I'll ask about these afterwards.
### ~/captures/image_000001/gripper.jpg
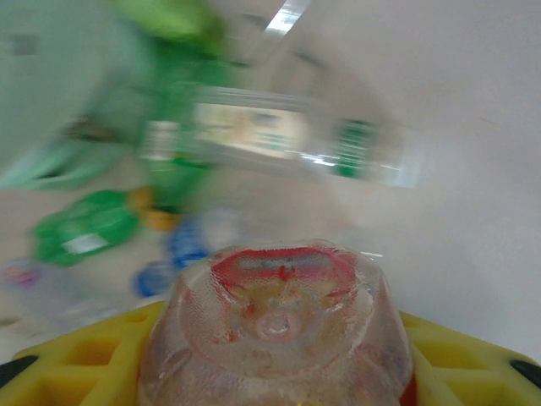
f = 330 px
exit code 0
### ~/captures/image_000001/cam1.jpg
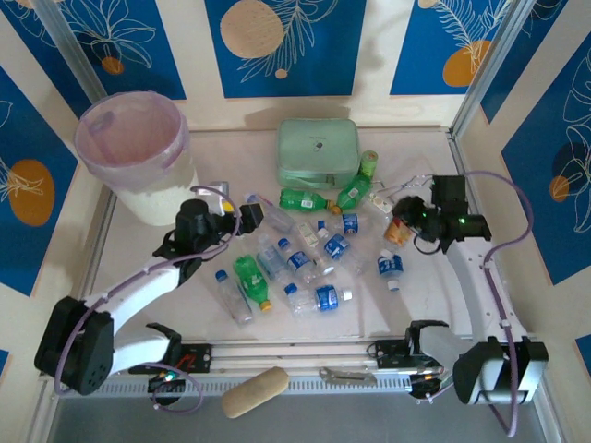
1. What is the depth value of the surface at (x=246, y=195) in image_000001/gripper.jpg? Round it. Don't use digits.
thirty centimetres
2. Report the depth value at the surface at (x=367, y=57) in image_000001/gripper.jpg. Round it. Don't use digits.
twenty-five centimetres
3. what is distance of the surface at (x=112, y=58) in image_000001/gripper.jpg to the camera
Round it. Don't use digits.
twenty-six centimetres
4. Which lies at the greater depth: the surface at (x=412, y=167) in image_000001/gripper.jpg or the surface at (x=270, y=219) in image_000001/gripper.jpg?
the surface at (x=270, y=219) in image_000001/gripper.jpg
